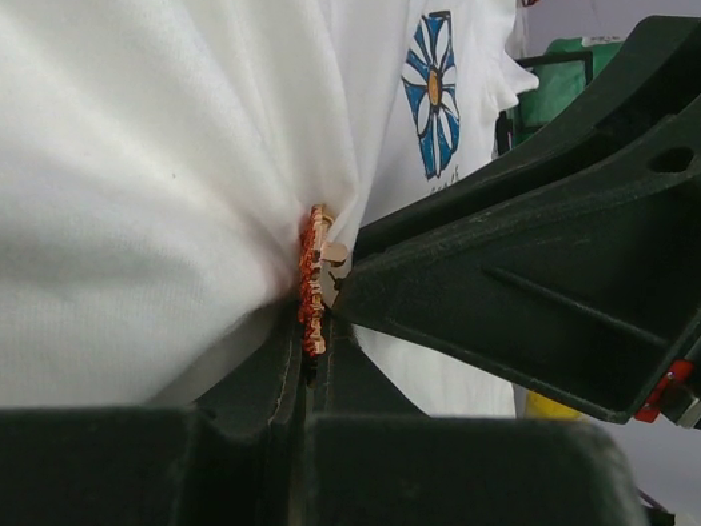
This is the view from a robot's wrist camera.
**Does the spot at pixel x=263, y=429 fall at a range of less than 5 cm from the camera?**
no

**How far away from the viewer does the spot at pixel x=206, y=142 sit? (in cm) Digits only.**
10.0

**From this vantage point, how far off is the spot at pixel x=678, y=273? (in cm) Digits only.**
11.9

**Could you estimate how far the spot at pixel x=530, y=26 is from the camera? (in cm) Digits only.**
65.2

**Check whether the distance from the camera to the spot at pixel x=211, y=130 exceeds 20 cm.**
no

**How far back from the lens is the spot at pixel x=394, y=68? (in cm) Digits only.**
16.5

